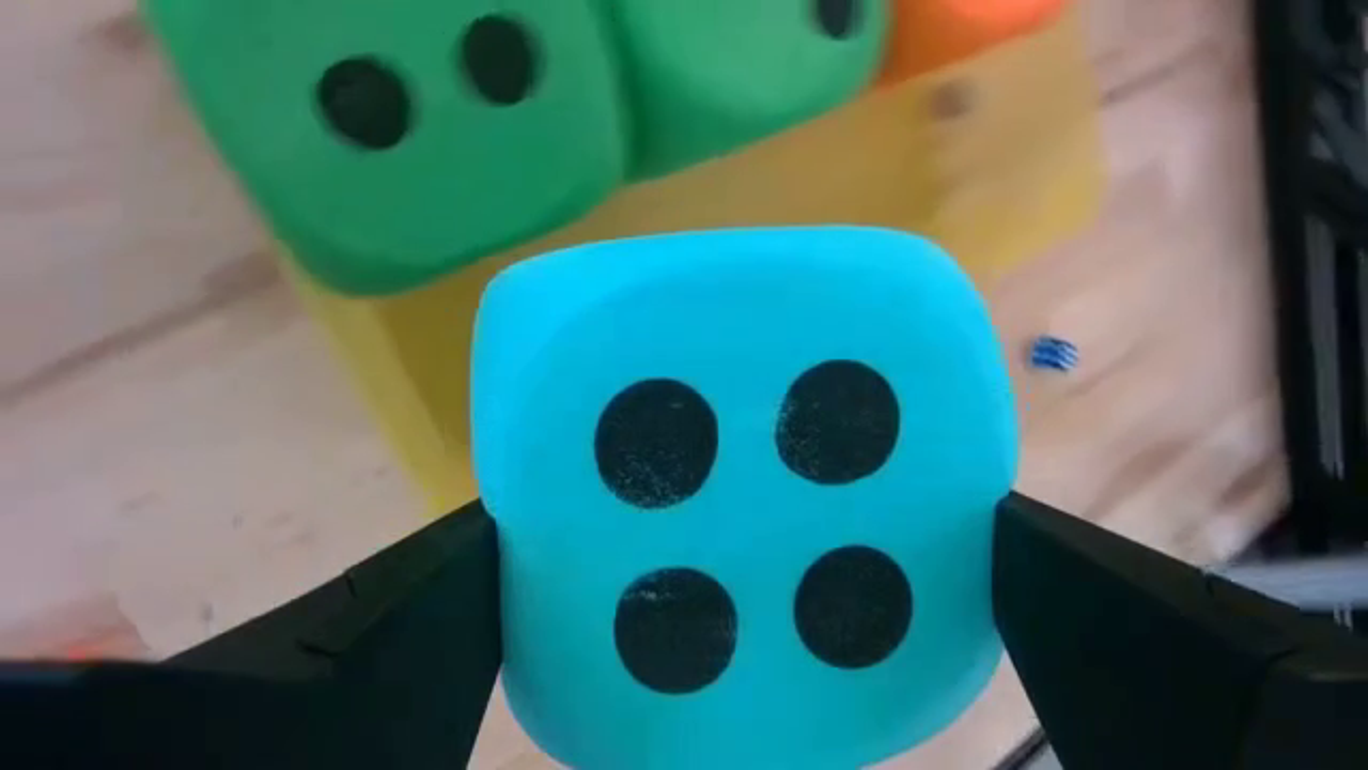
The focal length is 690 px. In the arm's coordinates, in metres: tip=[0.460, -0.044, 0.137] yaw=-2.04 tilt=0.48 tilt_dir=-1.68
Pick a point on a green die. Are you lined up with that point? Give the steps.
Green die: pixel (411, 118)
Going straight down, the gripper lands at: (754, 511)
Error right in the image ~ -0.042 m
Error up in the image ~ 0.066 m
Image right, in the arm's axes = (cos(yaw), sin(yaw)) = (cos(-2.04), sin(-2.04)) = (-0.452, -0.892)
Image up, in the arm's axes = (-sin(yaw), cos(yaw)) = (0.892, -0.452)
Move = error right * image right + error up * image up = -0.042 * (-0.452, -0.892) + 0.066 * (0.892, -0.452) = (0.078, 0.008) m
Target = tip + move = (0.460, -0.044) + (0.078, 0.008) = (0.538, -0.036) m
Length of the move = sqrt(0.078**2 + 0.008**2) = 0.078 m
Lined up (within 0.02 m)? 0.078 >= 0.02, so no
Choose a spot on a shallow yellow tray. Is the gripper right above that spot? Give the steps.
Shallow yellow tray: pixel (956, 159)
Going straight down, the gripper lands at: (754, 511)
Error right in the image ~ 0.186 m
Error up in the image ~ 0.082 m
Image right, in the arm's axes = (cos(yaw), sin(yaw)) = (cos(-2.04), sin(-2.04)) = (-0.452, -0.892)
Image up, in the arm's axes = (-sin(yaw), cos(yaw)) = (0.892, -0.452)
Move = error right * image right + error up * image up = 0.186 * (-0.452, -0.892) + 0.082 * (0.892, -0.452) = (-0.011, -0.203) m
Target = tip + move = (0.460, -0.044) + (-0.011, -0.203) = (0.449, -0.247) m
Length of the move = sqrt((-0.011)**2 + (-0.203)**2) = 0.203 m
Lined up (within 0.02 m)? 0.203 >= 0.02, so no
